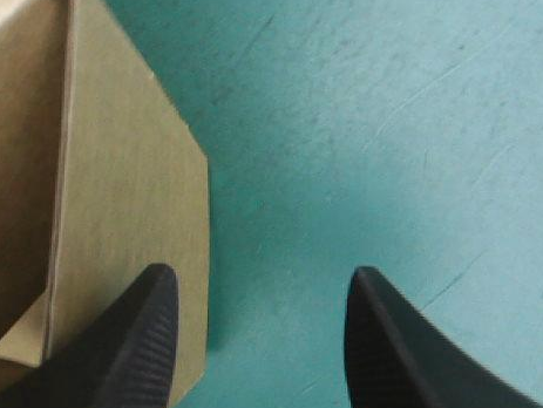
### How far apart are pixel (460, 155) and pixel (528, 253) in real space, point to point? A rough figure will do.
around 5 cm

### In this image, is pixel (460, 155) over 20 cm away from the camera?
yes

### Compared with pixel (331, 4), is pixel (183, 258) farther from the camera?
no

### Along the viewing direction, how far away is pixel (428, 176)? A rough figure will do.
around 27 cm

### Distance, pixel (183, 258) to pixel (432, 48)? A rough figure will do.
around 15 cm

### How far does pixel (528, 253) lie from the point of view of this shot? A rough figure will do.
around 26 cm

### the depth at pixel (432, 48)? A rough figure will do.
around 26 cm

